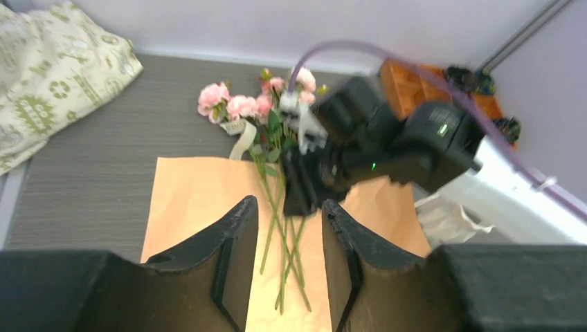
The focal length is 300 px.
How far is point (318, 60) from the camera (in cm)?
79.6
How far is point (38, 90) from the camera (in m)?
0.497
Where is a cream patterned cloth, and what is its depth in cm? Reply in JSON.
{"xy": [70, 65], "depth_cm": 52.6}
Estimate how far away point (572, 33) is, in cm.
70.7
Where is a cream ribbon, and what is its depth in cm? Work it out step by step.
Pixel: (237, 127)
Edge pixels: (236, 120), (245, 151)
Span in the image = sqrt((245 - 236)^2 + (151 - 120)^2) = 32 px
Actual span: about 6.3 cm
Depth = focal length * actual span / span in the image = 300 * 6.3 / 32 = 59.1 cm
